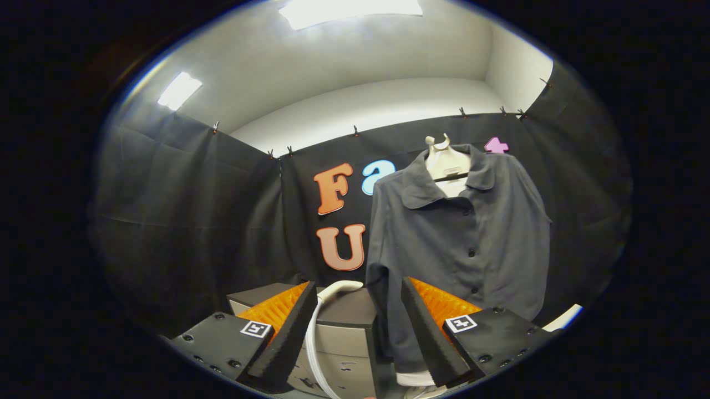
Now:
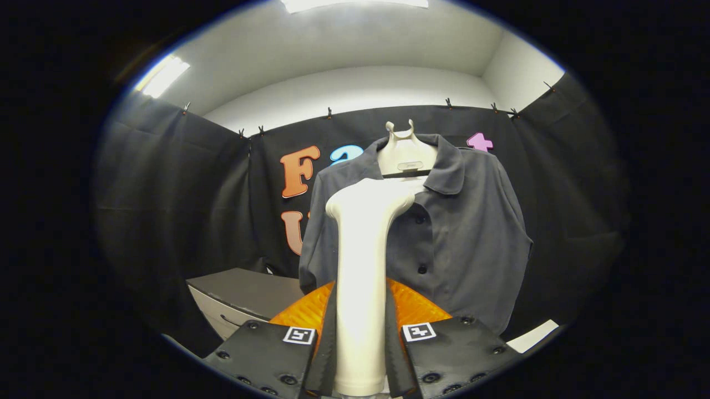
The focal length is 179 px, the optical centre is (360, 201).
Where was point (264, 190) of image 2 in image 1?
[298, 209]
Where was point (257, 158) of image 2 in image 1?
[289, 178]
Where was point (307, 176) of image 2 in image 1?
[343, 192]
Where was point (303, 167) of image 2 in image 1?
[338, 184]
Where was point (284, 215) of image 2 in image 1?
[319, 232]
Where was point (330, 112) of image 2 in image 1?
[356, 129]
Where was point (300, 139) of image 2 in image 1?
[331, 158]
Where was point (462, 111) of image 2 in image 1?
[476, 118]
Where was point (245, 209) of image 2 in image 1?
[282, 225]
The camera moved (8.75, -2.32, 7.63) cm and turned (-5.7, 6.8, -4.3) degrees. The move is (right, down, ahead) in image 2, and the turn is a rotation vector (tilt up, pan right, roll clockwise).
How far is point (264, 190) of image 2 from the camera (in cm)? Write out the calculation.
Same point in image 1: (298, 209)
Lens distortion: too large to triangulate
Estimated depth: about 112.7 cm
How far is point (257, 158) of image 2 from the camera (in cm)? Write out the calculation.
Same point in image 1: (289, 178)
Lens distortion: too large to triangulate
Estimated depth: about 112.3 cm
